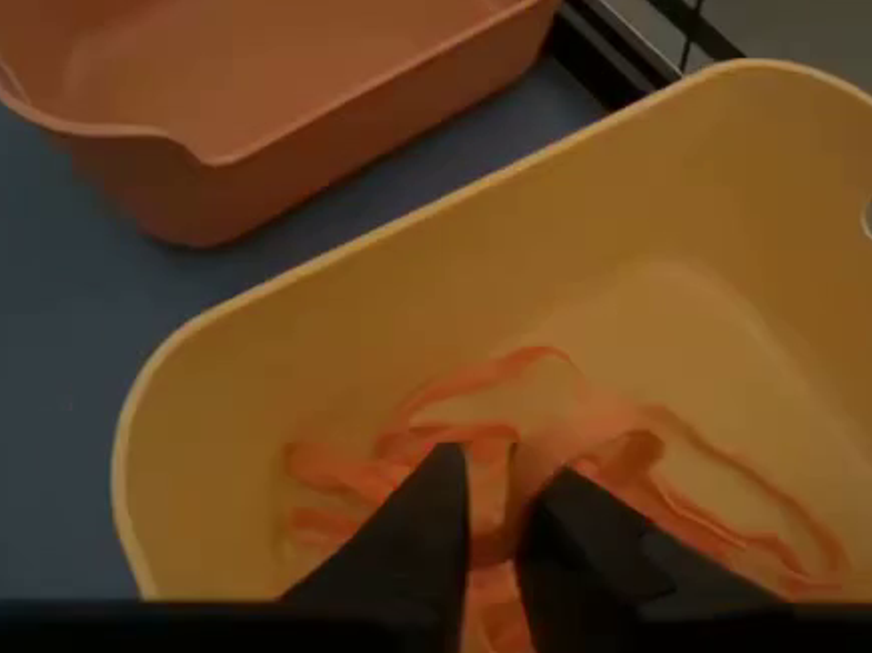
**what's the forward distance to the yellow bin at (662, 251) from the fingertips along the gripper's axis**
0.123m.

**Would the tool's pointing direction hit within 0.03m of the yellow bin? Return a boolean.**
False

